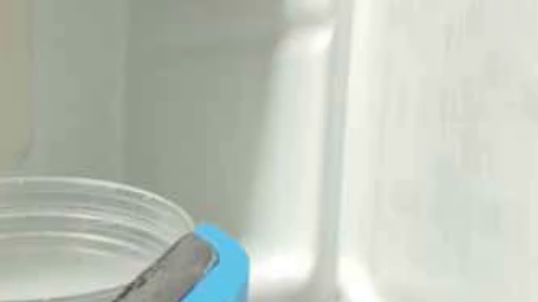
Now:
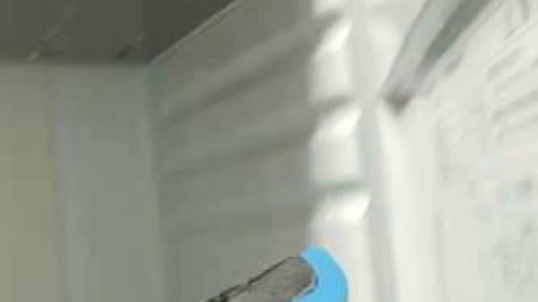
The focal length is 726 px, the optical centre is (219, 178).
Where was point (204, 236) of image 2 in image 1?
[170, 60]
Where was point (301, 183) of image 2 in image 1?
[273, 13]
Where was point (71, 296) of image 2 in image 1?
[36, 101]
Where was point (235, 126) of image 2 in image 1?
out of view
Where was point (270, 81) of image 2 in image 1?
out of view
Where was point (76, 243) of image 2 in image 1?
[45, 51]
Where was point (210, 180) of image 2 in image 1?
[183, 5]
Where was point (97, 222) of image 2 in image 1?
[67, 34]
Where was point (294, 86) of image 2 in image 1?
out of view
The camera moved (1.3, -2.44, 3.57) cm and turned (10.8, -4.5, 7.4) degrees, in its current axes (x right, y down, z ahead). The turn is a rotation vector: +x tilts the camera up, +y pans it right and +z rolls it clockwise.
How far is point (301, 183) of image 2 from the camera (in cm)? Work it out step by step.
Match in image 1: (273, 13)
Lens distortion: small
With the camera's turn undone = (273, 13) rotated by (-10.8, 4.5, -7.4) degrees = (316, 142)
Disparity in y = 142 - 183 = -41 px
Pixels from centre = 142 - 178 = -36 px
Depth = (focal length * move down - pixels from centre * move ahead) / disparity = (726 * (-2.44) - (-36) * 3.57) / (-41) = (-1771.44 - (-128.52)) / (-41) = -1642.92 / (-41) = 40.1 cm
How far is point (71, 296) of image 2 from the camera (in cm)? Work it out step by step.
Match in image 1: (36, 101)
Lens distortion: small
With the camera's turn undone = (36, 101) rotated by (-10.8, 4.5, -7.4) degrees = (96, 258)
Disparity in y = 258 - 296 = -38 px
Pixels from centre = 258 - 178 = 80 px
Depth = (focal length * move down - pixels from centre * move ahead) / disparity = (726 * (-2.44) - 80 * 3.57) / (-38) = (-1771.44 - 285.6) / (-38) = -2057.04 / (-38) = 54.1 cm
